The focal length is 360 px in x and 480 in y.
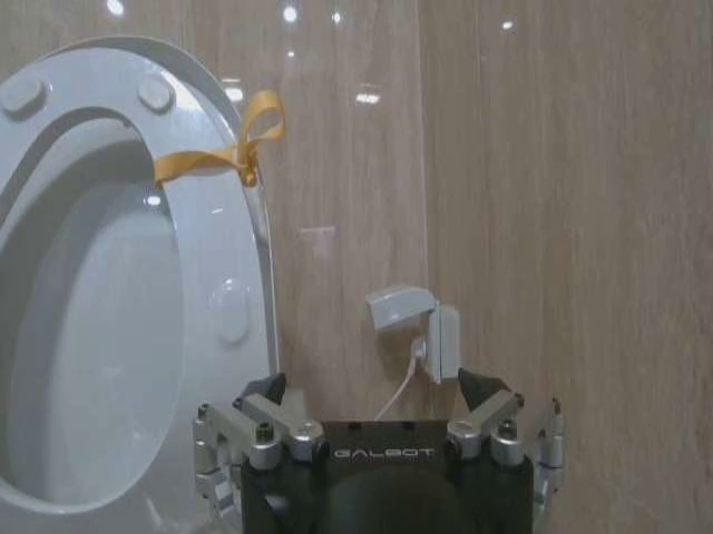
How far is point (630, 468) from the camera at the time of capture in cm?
29.4

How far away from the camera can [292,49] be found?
2.405 ft

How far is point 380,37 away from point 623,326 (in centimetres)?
64.2

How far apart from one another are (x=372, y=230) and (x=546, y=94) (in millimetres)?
403

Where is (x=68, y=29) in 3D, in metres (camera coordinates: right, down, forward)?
(-0.553, -0.346, 0.680)

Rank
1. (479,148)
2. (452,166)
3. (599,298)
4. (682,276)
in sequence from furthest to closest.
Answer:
(452,166) → (479,148) → (599,298) → (682,276)

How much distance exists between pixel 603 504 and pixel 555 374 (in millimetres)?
96

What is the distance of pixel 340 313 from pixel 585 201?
1.549ft

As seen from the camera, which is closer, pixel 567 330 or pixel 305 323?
pixel 567 330

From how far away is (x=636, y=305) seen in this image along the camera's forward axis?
28.2cm

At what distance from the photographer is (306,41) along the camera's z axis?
29.06 inches

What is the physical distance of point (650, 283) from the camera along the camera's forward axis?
0.884 ft

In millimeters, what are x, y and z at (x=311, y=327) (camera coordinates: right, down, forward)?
(-95, 81, 709)

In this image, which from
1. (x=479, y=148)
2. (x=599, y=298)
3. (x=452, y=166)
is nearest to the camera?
(x=599, y=298)

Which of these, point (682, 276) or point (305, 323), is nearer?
point (682, 276)

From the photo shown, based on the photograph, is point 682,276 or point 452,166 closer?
point 682,276

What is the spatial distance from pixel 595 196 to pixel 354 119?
51.2 cm

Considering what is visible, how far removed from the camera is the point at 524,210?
16.64 inches

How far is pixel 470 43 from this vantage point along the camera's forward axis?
0.543m

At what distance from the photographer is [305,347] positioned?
27.79 inches

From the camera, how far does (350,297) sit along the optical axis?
0.722 m

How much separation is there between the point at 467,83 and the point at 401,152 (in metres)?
0.211

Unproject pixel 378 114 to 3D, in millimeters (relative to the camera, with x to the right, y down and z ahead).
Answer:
(38, -247, 749)
